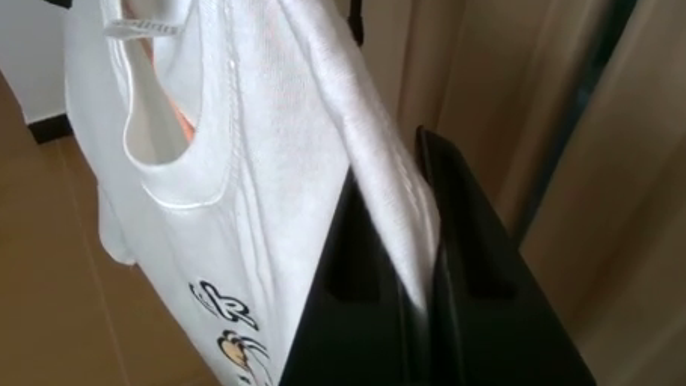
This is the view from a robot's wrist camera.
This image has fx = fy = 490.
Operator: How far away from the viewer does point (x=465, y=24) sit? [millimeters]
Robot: Roughly 854 mm.
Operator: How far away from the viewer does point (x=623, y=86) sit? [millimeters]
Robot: Roughly 627 mm.
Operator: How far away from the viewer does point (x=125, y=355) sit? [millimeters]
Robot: Roughly 1292 mm.
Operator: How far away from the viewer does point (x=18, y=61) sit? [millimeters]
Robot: Roughly 1532 mm.
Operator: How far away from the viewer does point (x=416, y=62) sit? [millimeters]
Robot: Roughly 994 mm.
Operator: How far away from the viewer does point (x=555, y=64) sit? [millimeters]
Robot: Roughly 716 mm.
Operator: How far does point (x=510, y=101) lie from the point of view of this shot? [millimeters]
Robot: Roughly 895 mm.
